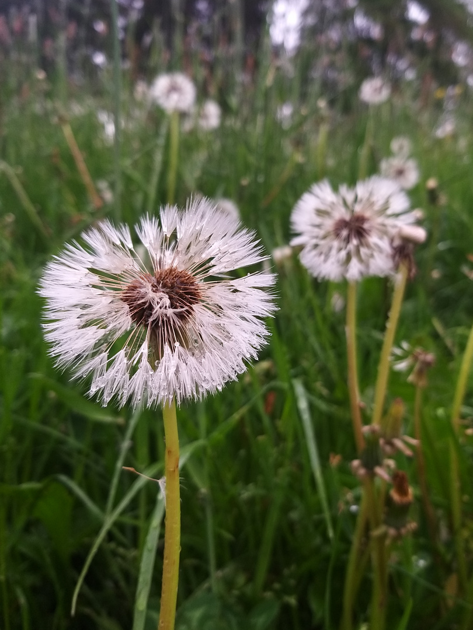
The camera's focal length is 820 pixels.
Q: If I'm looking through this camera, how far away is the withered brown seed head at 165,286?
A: 18.2 centimetres.
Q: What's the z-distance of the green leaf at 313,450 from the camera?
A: 23.4 centimetres.
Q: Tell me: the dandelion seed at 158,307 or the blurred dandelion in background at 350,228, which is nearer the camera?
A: The dandelion seed.
